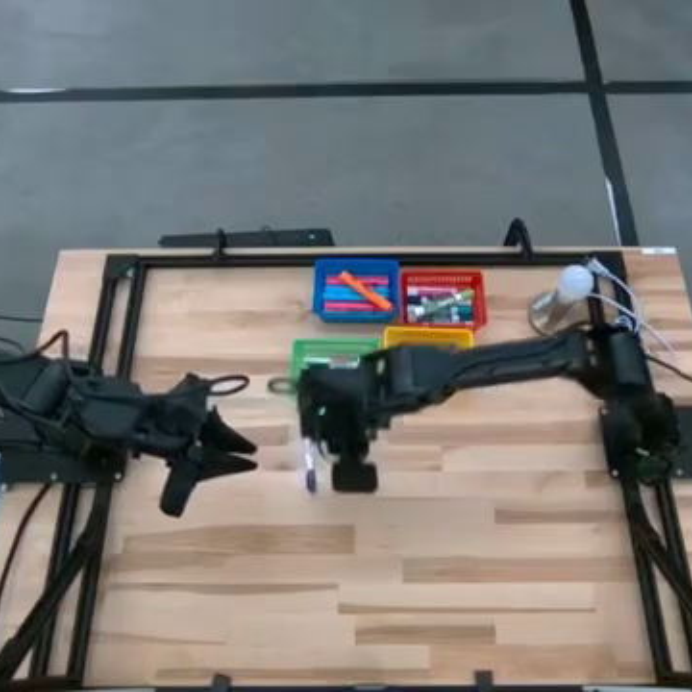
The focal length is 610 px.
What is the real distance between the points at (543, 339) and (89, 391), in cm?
48.8
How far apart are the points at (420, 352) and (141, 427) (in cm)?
32.9
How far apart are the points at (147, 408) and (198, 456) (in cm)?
8.4
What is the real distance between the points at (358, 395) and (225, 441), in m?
0.181
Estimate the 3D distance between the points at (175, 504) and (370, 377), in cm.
26.0
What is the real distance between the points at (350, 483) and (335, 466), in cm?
3.2
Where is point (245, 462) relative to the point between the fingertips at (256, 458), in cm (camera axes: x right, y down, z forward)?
-1.0, 0.1, -2.2
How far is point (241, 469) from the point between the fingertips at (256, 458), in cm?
2.6
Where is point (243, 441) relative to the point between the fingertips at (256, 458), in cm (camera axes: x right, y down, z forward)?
-1.7, -2.2, -0.1
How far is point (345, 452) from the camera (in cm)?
82.7
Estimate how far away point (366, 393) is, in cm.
72.3
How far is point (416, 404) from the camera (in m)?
0.699
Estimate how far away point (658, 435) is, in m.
0.886
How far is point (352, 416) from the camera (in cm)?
79.1
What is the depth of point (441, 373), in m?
0.696
